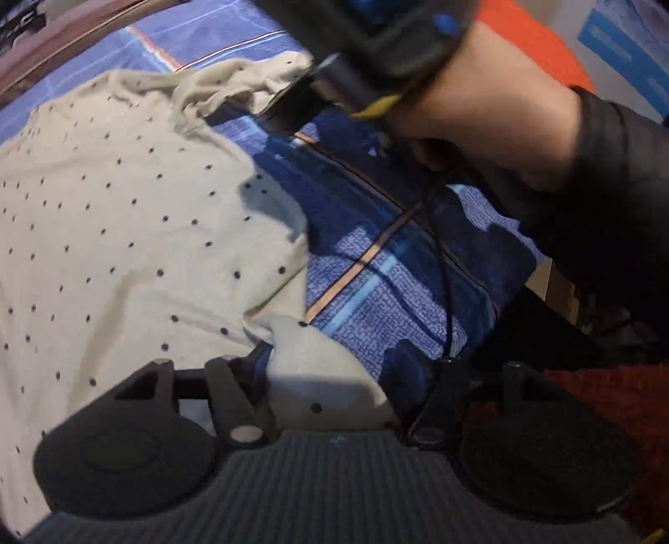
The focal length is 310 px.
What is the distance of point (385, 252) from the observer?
7.72 inches

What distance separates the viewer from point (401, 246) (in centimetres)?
20.0

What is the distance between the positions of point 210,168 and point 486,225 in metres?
0.21

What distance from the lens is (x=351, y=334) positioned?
16.7 centimetres

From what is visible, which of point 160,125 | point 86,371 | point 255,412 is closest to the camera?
point 255,412

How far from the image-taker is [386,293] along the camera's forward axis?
183 mm

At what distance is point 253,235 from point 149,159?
0.12m

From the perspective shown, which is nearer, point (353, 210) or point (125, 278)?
point (125, 278)

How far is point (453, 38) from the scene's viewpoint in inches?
3.39

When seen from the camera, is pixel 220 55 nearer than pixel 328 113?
No

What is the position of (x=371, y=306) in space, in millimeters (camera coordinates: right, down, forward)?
(19, 22, 177)

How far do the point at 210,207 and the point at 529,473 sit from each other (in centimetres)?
21.0

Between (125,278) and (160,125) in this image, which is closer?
(125,278)

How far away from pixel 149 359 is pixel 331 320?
0.10 metres

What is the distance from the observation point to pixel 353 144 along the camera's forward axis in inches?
9.54

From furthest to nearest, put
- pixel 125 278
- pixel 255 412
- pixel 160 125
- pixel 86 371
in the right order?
1. pixel 160 125
2. pixel 125 278
3. pixel 86 371
4. pixel 255 412

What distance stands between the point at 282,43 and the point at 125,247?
0.33 m

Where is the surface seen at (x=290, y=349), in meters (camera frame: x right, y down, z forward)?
(-0.018, 0.031, 0.117)

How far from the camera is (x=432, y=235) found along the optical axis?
0.21 meters

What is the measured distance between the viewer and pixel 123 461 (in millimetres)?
41

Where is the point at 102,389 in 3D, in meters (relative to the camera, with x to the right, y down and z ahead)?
(-0.126, 0.065, 0.121)

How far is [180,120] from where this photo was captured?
217 millimetres

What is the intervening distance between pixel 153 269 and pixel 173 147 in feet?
0.36
